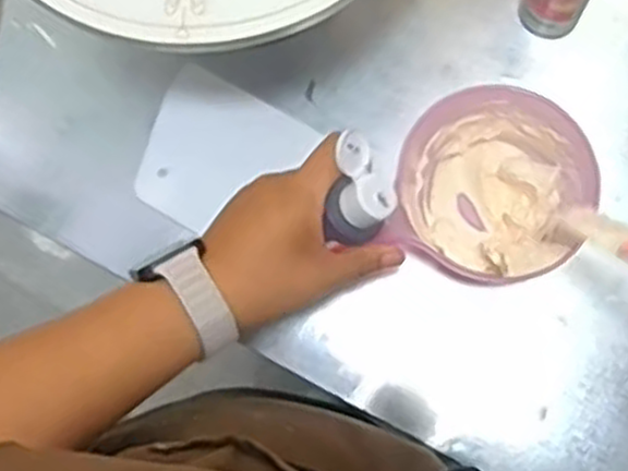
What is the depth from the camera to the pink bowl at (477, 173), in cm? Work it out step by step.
Opposite edges: (393, 186), (600, 186)
True size parallel to the image plane ≈ 13.6 cm
Apparent size = 600 - 393 = 207 px
Focal length ≈ 820 px
Depth = focal length · true size / apparent size = 820 · 13.6 / 207 = 53.9 cm
